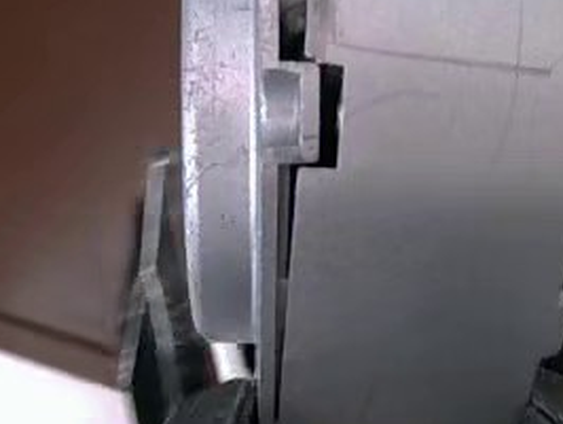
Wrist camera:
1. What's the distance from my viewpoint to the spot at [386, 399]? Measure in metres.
Depth: 0.082 m.
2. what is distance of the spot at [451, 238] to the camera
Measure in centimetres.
Estimated at 7.7 cm.
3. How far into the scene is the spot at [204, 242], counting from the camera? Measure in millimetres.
Maybe 86 mm.
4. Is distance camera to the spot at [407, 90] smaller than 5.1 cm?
no
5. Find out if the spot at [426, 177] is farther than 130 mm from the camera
no
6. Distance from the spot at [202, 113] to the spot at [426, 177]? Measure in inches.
Estimated: 0.9 in.
